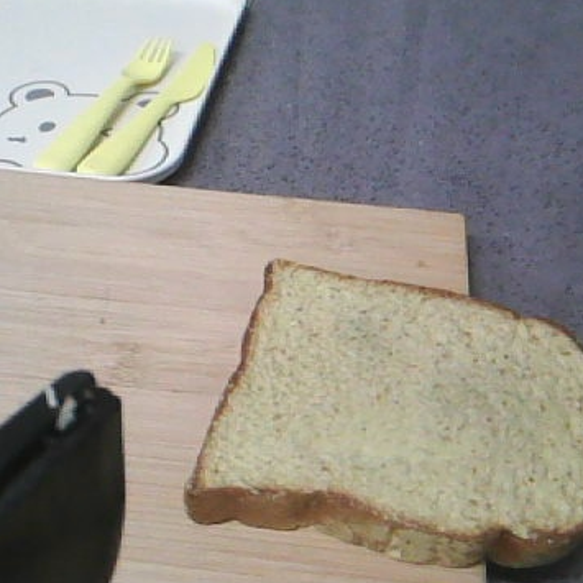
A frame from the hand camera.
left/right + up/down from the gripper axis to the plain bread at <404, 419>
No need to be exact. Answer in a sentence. You'd move 2 cm to the right and 11 cm down.
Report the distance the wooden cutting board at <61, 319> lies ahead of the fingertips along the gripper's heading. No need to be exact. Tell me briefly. Roughly 21 cm ahead of the tips.
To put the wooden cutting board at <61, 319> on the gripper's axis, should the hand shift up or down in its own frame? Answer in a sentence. Move the gripper down.
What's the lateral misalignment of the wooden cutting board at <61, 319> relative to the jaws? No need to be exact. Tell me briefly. From here, 12 cm to the left.
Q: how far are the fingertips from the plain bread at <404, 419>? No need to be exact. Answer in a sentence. That's about 18 cm.
